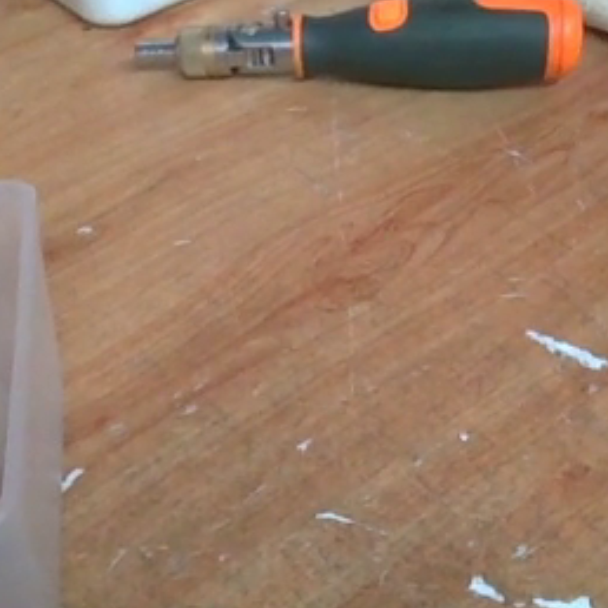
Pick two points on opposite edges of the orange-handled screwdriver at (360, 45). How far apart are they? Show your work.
Physical size ≈ 18.9 cm
Edge pixels: (135, 56), (582, 35)
Size in the image = sqrt((582 - 135)^2 + (56 - 35)^2) = 447 px
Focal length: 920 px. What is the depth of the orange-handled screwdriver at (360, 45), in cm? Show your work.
Depth = focal length * physical size / size in the image = 920 * 18.9 / 447 = 38.9 cm
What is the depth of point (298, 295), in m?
0.313
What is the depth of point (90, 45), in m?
0.427
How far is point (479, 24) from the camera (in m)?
0.367
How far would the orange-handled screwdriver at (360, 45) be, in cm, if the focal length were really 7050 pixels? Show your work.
Depth = focal length * physical size / size in the image = 7050 * 18.9 / 447 = 298.1 cm
